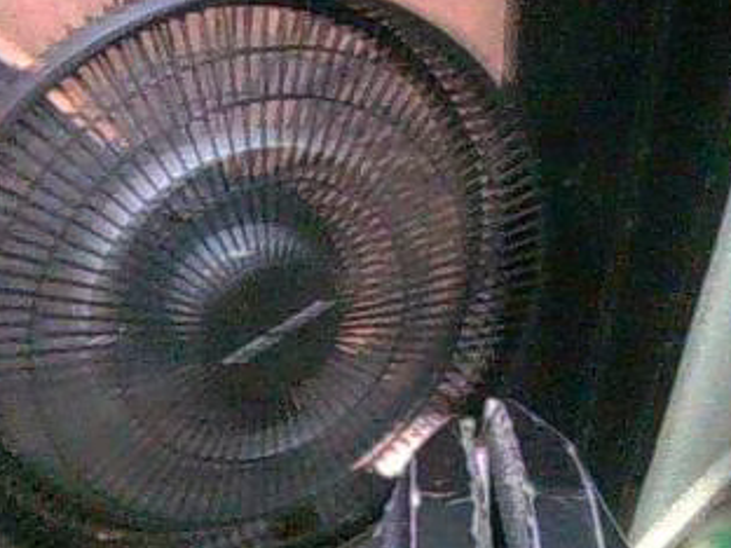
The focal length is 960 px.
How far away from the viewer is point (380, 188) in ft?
1.684

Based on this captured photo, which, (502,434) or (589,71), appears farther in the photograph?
(589,71)

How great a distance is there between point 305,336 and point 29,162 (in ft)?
0.578

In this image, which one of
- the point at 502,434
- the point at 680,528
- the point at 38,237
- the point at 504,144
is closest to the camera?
the point at 502,434

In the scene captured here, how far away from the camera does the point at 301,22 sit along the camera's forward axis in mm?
453

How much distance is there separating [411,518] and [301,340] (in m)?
0.441

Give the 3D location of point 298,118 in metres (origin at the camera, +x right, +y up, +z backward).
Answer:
(-0.032, 0.075, -0.471)

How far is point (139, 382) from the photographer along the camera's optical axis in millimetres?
485

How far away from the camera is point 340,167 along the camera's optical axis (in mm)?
495

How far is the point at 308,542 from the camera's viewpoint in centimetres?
57.0

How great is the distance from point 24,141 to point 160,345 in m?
0.122

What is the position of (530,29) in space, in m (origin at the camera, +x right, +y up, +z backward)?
(0.096, 0.142, -0.568)

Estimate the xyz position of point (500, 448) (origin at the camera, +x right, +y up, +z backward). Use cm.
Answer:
(1.3, -1.7, -9.4)

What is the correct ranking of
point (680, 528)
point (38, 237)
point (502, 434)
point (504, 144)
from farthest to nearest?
point (680, 528) → point (504, 144) → point (38, 237) → point (502, 434)

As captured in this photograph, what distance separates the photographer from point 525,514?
8.4 cm

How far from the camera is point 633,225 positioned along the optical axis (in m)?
0.578

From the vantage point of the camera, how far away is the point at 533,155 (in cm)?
56.4

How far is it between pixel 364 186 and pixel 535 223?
129 mm

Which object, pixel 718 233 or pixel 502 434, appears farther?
pixel 718 233

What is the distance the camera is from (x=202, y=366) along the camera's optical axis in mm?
499

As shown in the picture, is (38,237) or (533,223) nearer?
(38,237)

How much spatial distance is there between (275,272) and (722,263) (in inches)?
10.34

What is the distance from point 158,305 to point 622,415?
371 mm
